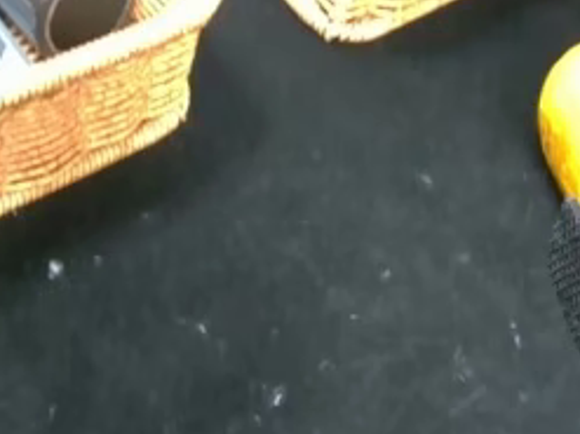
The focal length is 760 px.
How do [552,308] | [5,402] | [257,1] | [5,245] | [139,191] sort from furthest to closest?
[257,1], [552,308], [139,191], [5,245], [5,402]

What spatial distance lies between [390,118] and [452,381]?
4.66 inches

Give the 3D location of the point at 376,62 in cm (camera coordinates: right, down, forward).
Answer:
(3.8, -6.9, 35.3)

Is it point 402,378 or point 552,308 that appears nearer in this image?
point 402,378

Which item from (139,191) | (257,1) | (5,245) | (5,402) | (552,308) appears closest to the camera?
(5,402)

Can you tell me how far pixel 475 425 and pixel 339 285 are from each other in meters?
0.069

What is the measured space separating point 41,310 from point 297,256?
0.316 feet

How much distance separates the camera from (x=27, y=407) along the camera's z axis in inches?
9.18

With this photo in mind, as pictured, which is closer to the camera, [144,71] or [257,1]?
[144,71]

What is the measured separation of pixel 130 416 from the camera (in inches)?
9.47

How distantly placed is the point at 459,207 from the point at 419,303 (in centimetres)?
5.1

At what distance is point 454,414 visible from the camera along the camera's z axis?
0.898 feet

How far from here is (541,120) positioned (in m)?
0.344

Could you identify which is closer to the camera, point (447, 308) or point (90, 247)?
point (90, 247)

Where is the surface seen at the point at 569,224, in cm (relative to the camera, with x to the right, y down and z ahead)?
(4.1, 0.1, 11.9)

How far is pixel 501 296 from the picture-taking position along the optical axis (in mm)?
306

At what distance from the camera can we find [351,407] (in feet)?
0.866

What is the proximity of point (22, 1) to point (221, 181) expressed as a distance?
98 millimetres

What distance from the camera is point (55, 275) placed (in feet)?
0.847

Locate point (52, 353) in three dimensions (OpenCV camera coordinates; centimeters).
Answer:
(-7.9, 4.5, 24.4)

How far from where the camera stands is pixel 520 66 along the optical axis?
37.7 cm

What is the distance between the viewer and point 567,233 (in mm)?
120
